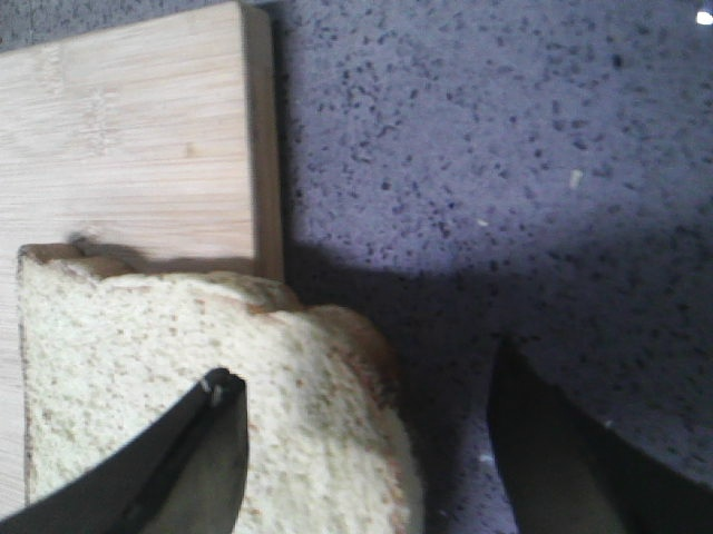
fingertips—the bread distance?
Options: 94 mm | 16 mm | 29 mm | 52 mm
94 mm
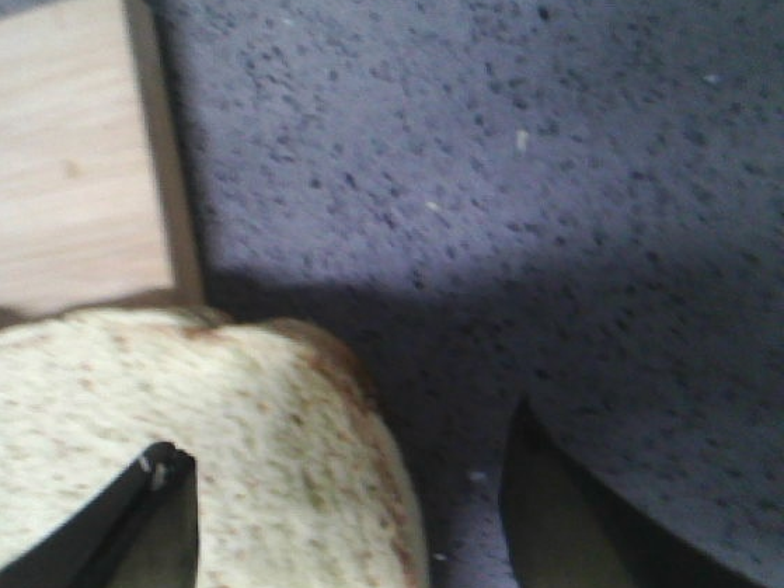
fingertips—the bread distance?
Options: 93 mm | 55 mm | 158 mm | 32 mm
93 mm
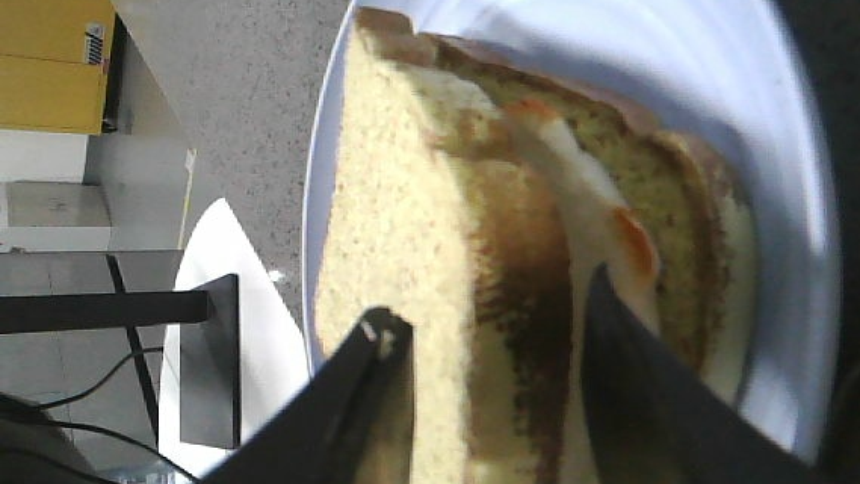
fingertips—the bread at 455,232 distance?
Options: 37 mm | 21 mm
21 mm
